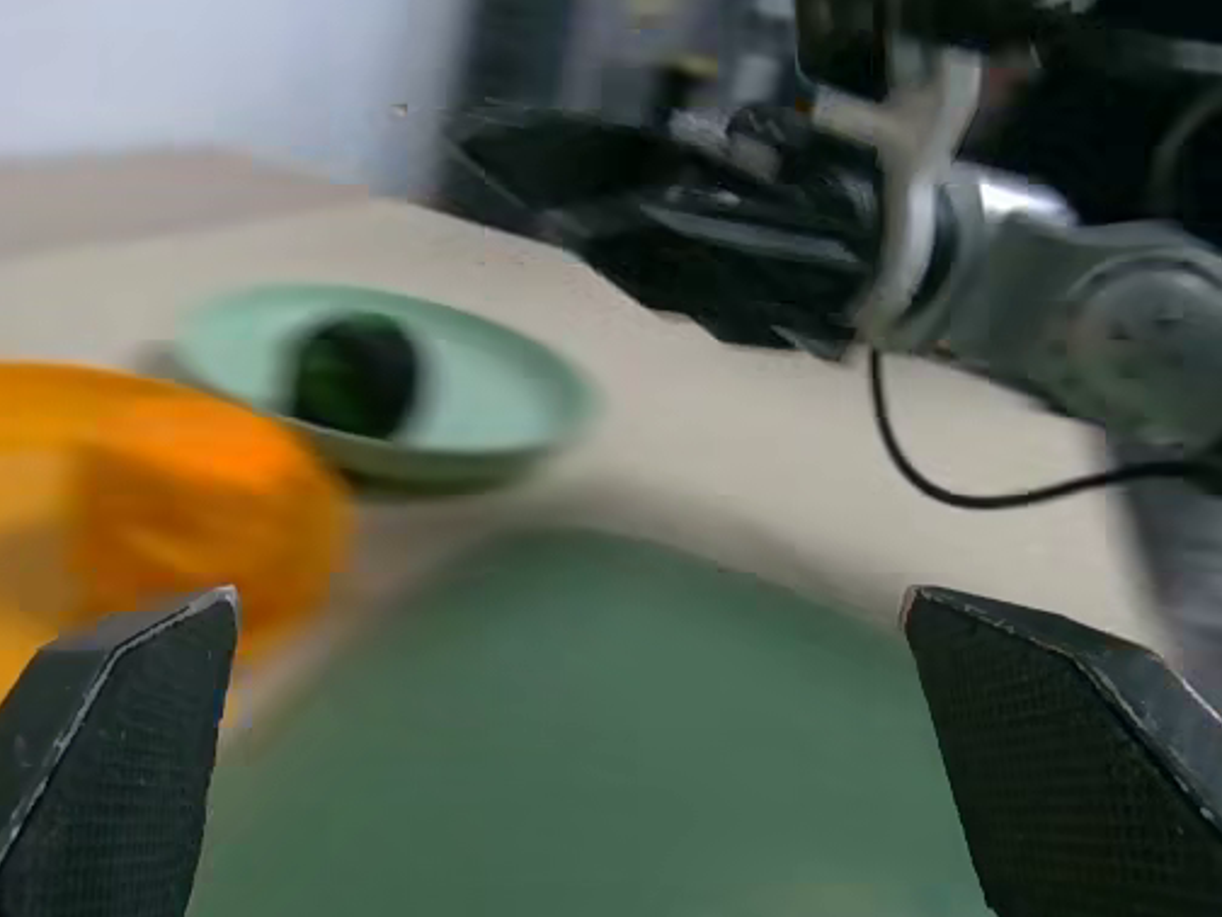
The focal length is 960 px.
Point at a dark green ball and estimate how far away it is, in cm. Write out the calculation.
Location: (352, 374)
Endpoints: (284, 376), (418, 376)
Size in pixels = 418 - 284 = 134 px
Actual size ≈ 5.4 cm
Distance = focal length × actual size / size in pixels = 960 × 5.4 / 134 = 38.7 cm
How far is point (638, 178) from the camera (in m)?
0.28
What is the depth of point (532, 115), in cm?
27.0
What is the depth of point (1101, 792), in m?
0.07
